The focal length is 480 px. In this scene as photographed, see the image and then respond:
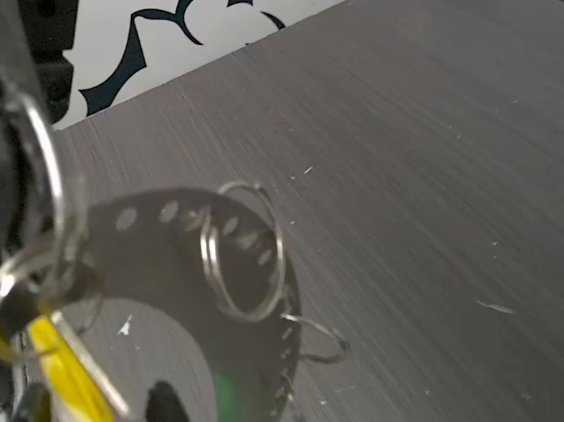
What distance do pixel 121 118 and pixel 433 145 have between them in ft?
1.197

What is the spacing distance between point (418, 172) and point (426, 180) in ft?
0.039

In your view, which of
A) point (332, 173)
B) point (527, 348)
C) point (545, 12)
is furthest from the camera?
point (545, 12)

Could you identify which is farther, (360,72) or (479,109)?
(360,72)

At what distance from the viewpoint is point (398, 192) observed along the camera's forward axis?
534 millimetres

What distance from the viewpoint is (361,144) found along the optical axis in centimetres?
57.6

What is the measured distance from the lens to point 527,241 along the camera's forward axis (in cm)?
49.8

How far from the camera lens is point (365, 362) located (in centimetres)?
43.4

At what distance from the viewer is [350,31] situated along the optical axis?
71.2cm

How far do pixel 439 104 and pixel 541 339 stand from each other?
0.249m

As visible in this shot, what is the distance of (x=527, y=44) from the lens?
2.168ft

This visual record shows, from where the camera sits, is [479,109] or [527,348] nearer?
[527,348]

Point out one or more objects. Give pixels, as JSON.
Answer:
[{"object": "yellow key", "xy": [84, 410]}, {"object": "curved pale perforated strip", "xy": [188, 262]}, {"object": "keyring", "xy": [51, 179]}]

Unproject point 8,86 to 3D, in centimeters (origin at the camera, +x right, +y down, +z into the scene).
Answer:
(-3.8, -1.6, 6.0)

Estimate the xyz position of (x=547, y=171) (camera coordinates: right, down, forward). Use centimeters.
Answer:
(21.9, -4.0, 54.3)

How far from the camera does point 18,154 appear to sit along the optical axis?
5.8 centimetres

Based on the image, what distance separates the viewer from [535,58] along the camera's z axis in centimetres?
64.5

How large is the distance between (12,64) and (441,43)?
67.4 centimetres
